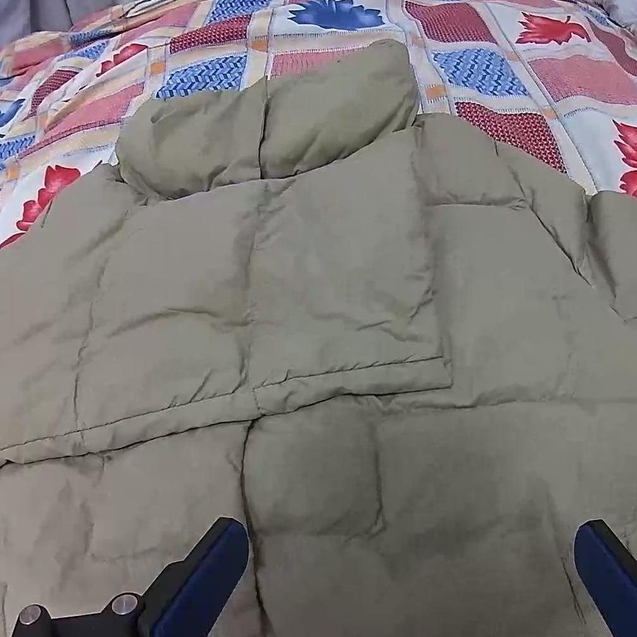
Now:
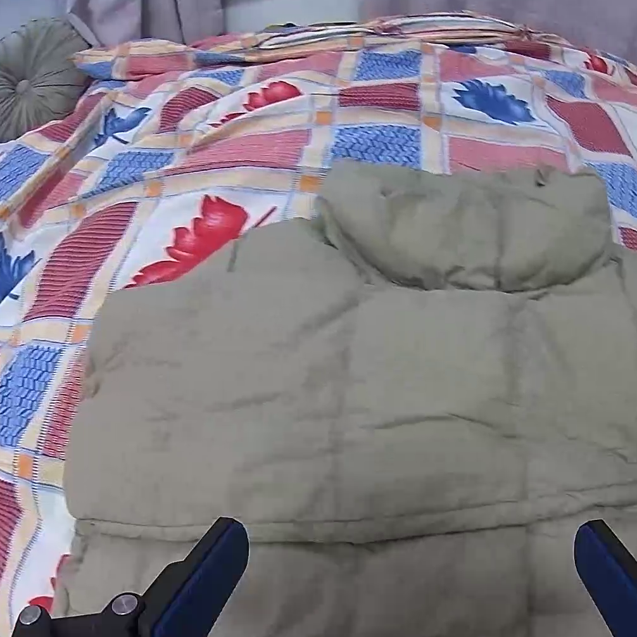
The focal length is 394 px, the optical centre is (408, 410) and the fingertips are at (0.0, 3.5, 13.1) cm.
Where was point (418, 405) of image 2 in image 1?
[148, 306]
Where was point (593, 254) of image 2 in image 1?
[381, 119]
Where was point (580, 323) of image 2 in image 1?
[348, 190]
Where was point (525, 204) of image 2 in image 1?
[300, 88]
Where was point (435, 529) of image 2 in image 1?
[153, 431]
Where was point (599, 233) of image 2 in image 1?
[390, 97]
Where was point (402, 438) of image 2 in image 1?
[131, 341]
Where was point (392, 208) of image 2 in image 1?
[160, 129]
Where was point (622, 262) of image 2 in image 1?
[426, 124]
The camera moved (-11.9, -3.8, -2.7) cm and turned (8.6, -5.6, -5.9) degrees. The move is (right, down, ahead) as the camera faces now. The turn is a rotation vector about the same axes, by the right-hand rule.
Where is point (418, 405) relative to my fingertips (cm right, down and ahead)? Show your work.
Same point in image 1: (148, 306)
Lens distortion: too large to triangulate
Estimated depth: about 21.2 cm
Right of the camera = (x - centre x) * depth / focal length = (418 - 408) * 21.2 / 394 = 0.5 cm
Down from the camera = (y - centre y) * depth / focal length = (405 - 410) * 21.2 / 394 = -0.3 cm
From the fingertips = (right, down, depth) - fingertips = (0.5, -0.3, 21.2) - (0.0, 3.5, 13.1) = (0.5, -3.8, 8.1) cm
Would closing now pinch that exact spot? no
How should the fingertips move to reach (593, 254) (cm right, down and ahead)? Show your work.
Same point in image 1: (381, 119)
Lens distortion: too large to triangulate
Estimated depth: about 25.5 cm
Right of the camera: about 13.9 cm
Down from the camera: about -11.7 cm
From the fingertips = (right, down, depth) - fingertips = (13.9, -11.7, 25.5) - (0.0, 3.5, 13.1) = (13.9, -15.2, 12.4) cm
Would closing now pinch that exact spot? no
